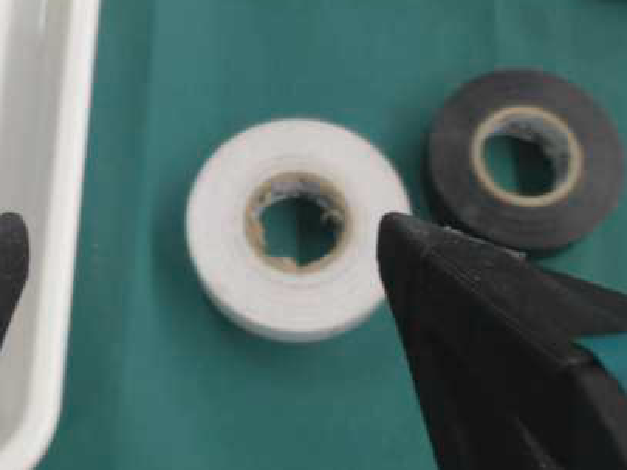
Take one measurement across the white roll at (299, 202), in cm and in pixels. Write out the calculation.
Physical size ≈ 7.7 cm
Endpoints: (259, 335), (324, 123)
Apparent size = sqrt((324 - 259)^2 + (335 - 123)^2) = 222 px
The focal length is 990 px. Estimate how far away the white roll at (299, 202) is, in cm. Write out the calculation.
Depth = focal length * physical size / apparent size = 990 * 7.7 / 222 = 34.3 cm
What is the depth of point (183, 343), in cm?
34.0
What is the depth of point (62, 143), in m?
0.322
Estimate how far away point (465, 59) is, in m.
0.370
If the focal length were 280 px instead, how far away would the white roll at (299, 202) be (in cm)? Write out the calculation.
Depth = focal length * physical size / apparent size = 280 * 7.7 / 222 = 9.7 cm
